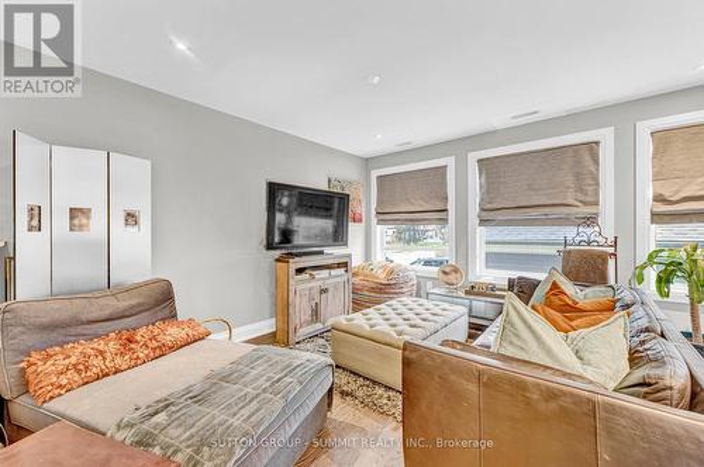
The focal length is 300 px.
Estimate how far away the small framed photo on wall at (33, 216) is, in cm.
193.8
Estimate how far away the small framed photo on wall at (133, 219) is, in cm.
248.2
